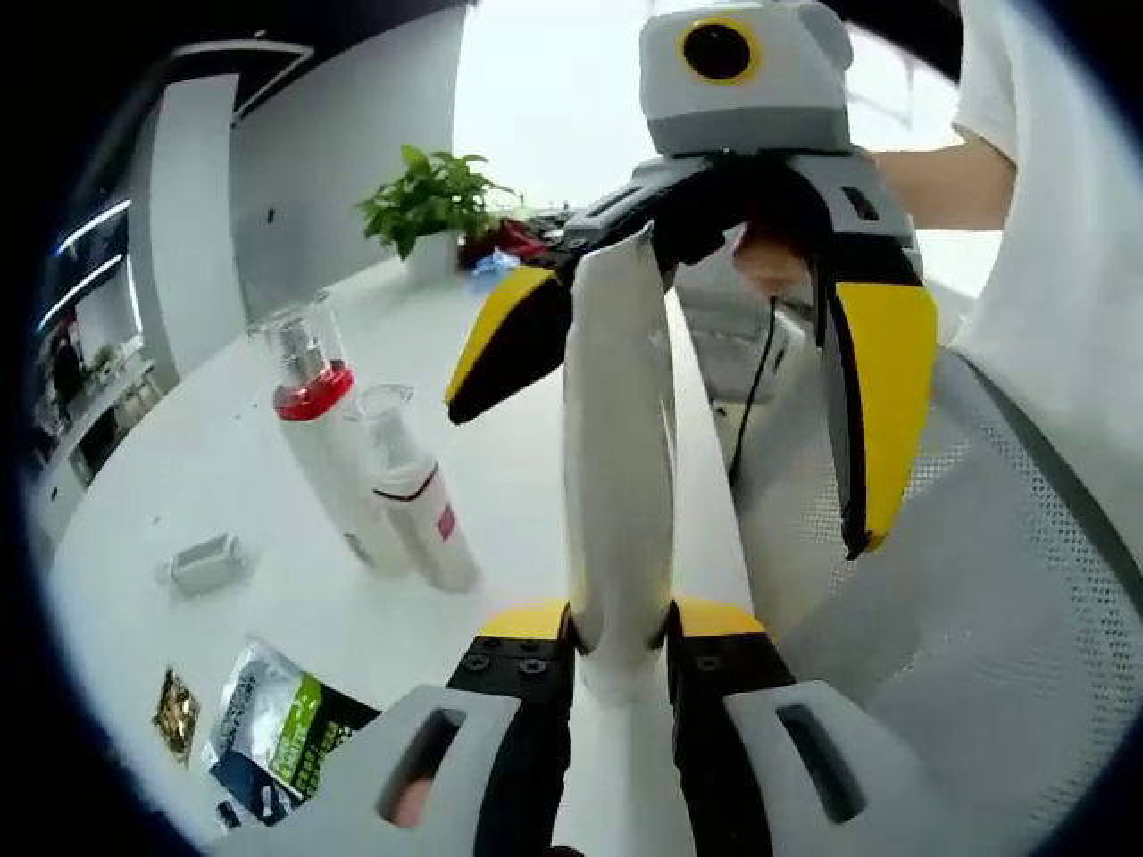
Q: Is the width of the tall white squeeze tube near (617, 361) above 1.1 centimetres?
A: yes
